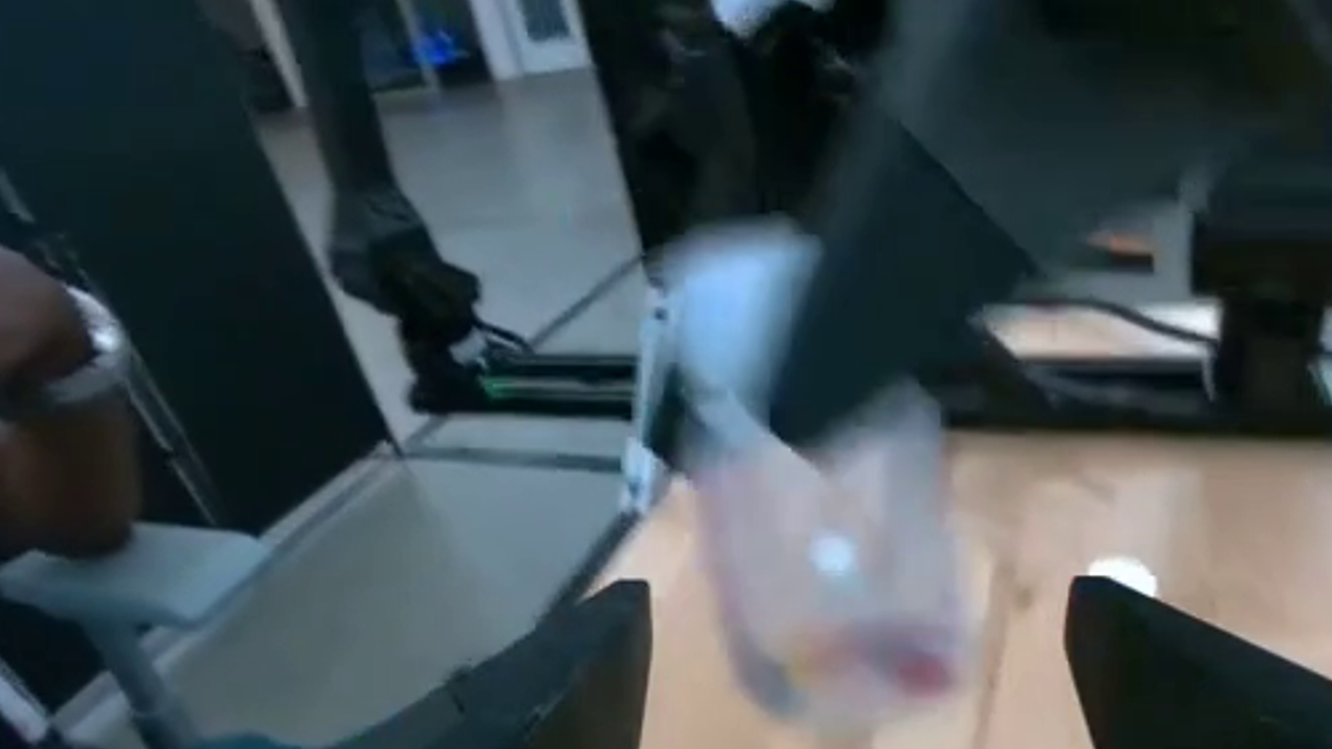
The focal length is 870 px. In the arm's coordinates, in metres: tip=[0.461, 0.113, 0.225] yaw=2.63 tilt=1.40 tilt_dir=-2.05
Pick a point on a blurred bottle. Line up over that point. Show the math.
Blurred bottle: at (819, 571)
Spot straight below the gripper: (857, 609)
Offset right in the image ≈ -0.004 m
Offset up in the image ≈ 0.005 m
Image right, in the arm's axes = (cos(yaw), sin(yaw)) = (cos(2.63), sin(2.63)) = (-0.872, 0.490)
Image up, in the arm's axes = (-sin(yaw), cos(yaw)) = (-0.490, -0.872)
Move = offset right × image right + offset up × image up = -0.004 × (-0.872, 0.490) + 0.005 × (-0.490, -0.872) = (0.001, -0.006) m
Target = tip + move = (0.461, 0.113) + (0.001, -0.006) = (0.462, 0.107) m
Distance to move = √(0.001² + (-0.006)²) = 0.006 m
Lined up already (within 0.02 m)? 0.006 < 0.02, so yes
